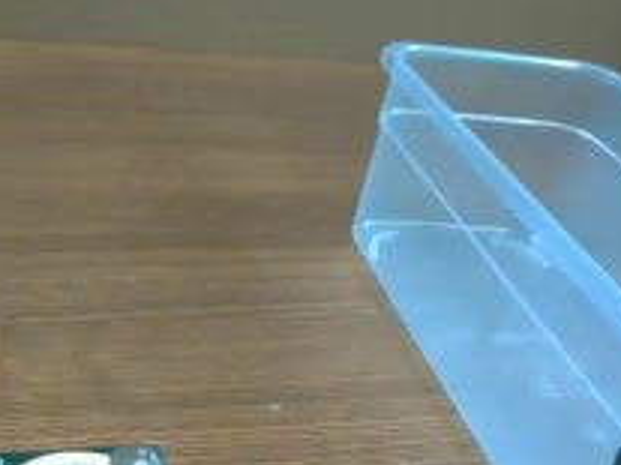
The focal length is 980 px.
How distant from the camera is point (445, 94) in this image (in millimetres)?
478

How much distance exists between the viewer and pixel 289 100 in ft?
2.046

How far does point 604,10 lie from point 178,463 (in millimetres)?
555

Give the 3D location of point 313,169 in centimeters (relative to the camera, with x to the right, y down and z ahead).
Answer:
(0.0, -3.6, 55.3)

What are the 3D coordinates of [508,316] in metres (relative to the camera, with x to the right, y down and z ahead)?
(0.070, 0.030, 0.376)

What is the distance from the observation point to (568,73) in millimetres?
496

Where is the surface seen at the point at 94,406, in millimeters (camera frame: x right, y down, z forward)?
(-80, 64, 355)

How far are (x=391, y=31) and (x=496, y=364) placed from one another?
368 millimetres

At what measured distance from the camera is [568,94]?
50.2 cm

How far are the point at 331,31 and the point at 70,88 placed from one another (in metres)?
0.206

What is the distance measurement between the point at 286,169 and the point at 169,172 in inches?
2.78

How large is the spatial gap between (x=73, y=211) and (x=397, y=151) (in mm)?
153

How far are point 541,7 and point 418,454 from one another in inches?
17.76

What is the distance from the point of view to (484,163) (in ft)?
1.239

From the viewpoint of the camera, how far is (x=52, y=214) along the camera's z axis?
44.7 centimetres

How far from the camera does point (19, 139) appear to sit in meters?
0.496

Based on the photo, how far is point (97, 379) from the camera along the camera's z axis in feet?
1.203

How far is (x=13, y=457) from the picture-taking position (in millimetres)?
290
